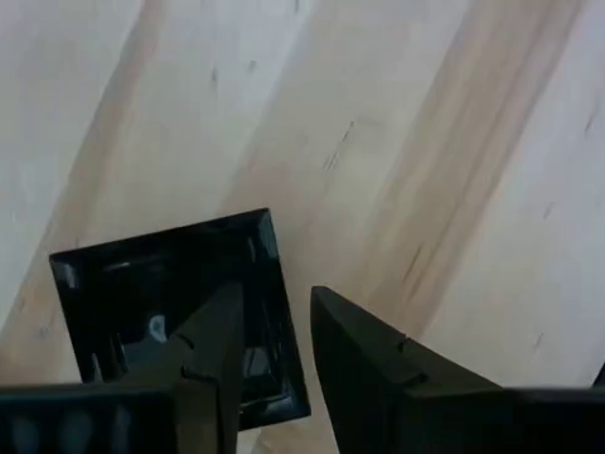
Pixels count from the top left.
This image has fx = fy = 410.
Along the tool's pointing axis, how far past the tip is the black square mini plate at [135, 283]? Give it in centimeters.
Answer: 1.9 cm.
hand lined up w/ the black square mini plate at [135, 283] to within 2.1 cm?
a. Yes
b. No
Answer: b
